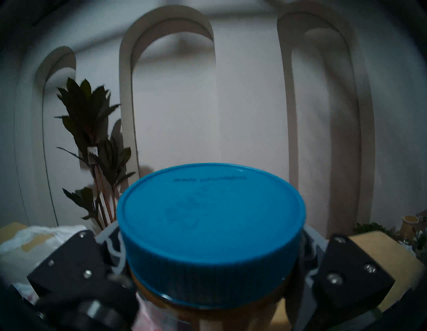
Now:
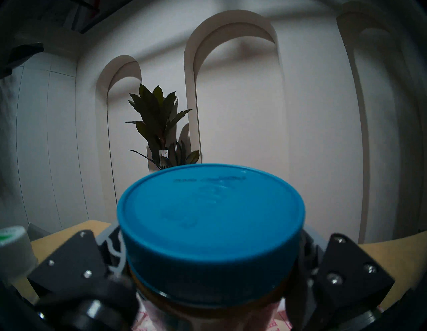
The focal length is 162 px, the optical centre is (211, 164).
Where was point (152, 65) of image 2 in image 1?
[87, 56]
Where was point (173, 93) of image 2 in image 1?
[102, 86]
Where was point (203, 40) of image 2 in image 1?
[143, 33]
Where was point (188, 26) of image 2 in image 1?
[127, 18]
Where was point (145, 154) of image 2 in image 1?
[75, 151]
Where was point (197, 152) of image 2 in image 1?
[128, 149]
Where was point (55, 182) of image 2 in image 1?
out of view
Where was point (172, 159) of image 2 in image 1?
[102, 157]
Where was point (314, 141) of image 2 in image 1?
[242, 139]
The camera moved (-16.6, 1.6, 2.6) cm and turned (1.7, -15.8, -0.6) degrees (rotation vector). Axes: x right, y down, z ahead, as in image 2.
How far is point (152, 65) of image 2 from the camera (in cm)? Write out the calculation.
Match in image 1: (87, 56)
Lens distortion: too large to triangulate
Depth by eye ≈ 149.4 cm
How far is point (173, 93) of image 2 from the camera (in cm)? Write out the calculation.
Match in image 1: (102, 86)
Lens distortion: too large to triangulate
Depth by eye ≈ 116.1 cm
